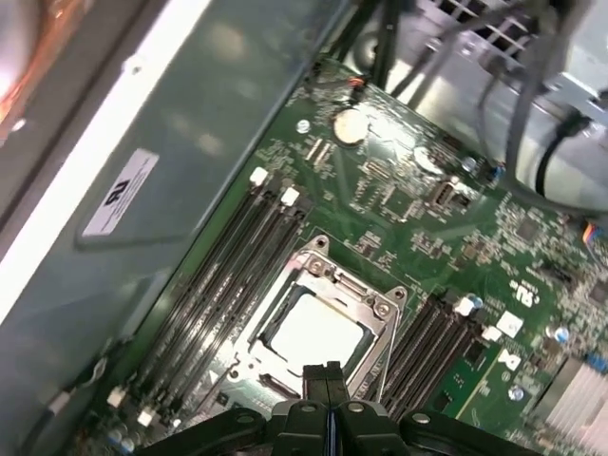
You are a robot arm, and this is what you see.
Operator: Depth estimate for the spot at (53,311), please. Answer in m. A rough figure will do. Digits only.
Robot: 0.12
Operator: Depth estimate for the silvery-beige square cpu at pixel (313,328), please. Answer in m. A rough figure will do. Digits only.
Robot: 0.22
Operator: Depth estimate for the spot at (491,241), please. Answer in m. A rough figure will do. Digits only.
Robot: 0.22
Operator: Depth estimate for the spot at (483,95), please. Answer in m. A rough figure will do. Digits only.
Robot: 0.24
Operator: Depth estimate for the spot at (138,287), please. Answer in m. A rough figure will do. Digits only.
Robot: 0.19
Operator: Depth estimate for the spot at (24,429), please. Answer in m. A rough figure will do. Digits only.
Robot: 0.16
